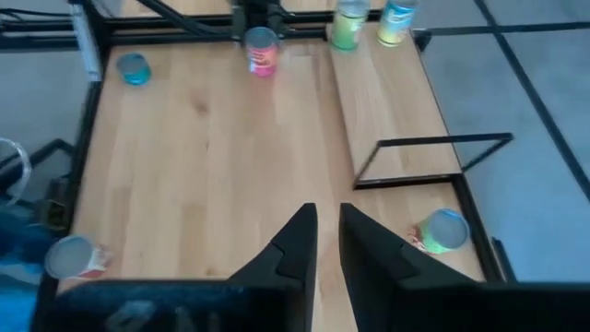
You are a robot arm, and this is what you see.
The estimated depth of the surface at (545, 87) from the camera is 1857 mm.
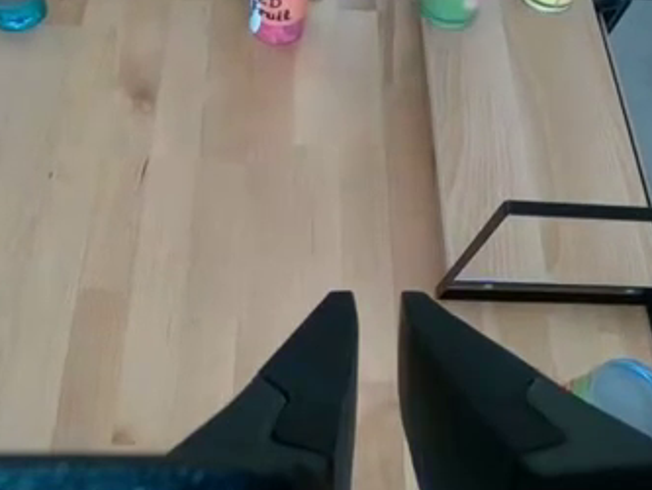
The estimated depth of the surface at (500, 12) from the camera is 693 mm.
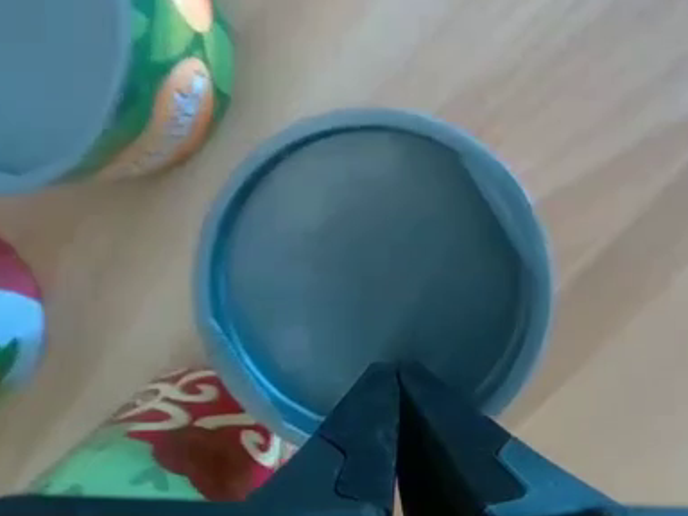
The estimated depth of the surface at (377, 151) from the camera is 108 mm.
